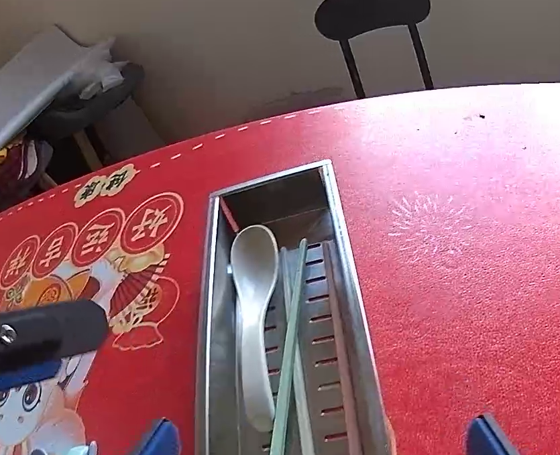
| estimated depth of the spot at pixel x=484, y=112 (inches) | 15 |
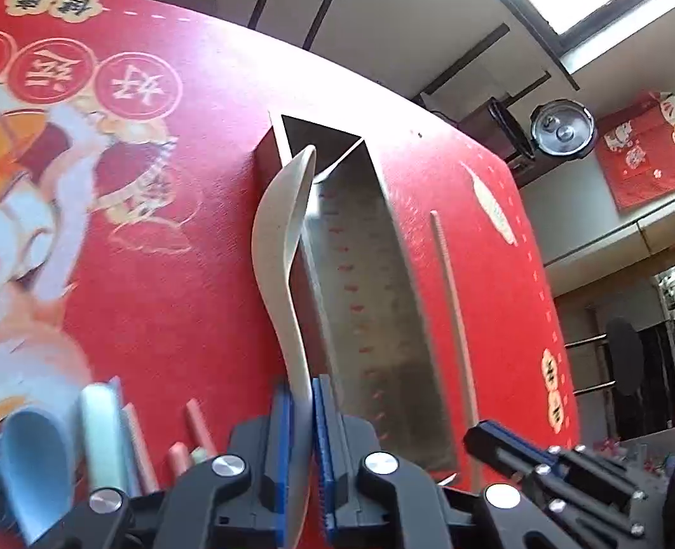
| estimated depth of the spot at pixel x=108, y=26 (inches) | 10 |
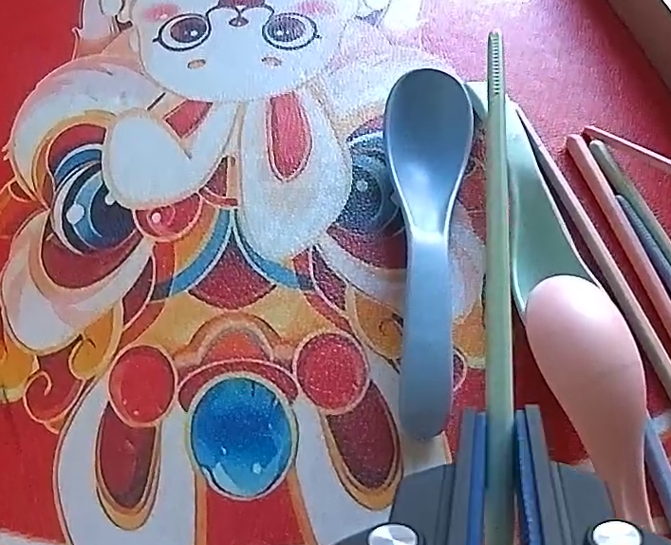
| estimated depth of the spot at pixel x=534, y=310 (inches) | 7 |
